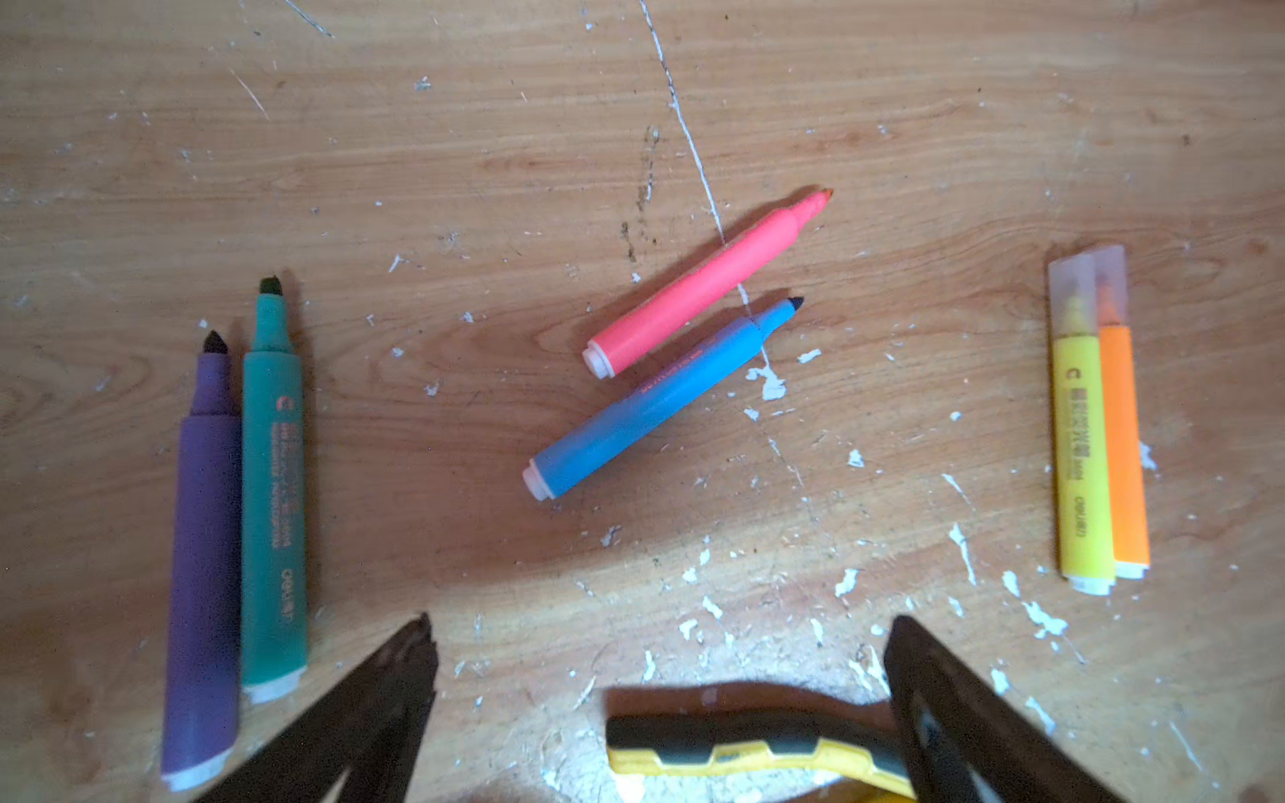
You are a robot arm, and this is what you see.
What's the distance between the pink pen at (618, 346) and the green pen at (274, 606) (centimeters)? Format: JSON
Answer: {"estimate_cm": 12.9}
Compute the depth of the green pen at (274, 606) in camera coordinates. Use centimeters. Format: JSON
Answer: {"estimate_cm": 13.5}
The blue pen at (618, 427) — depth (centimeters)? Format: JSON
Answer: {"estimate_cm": 15.8}
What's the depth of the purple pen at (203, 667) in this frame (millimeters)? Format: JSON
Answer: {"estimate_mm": 130}
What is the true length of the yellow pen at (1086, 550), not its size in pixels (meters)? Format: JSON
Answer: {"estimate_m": 0.135}
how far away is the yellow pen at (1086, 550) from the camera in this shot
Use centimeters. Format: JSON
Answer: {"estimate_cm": 18.1}
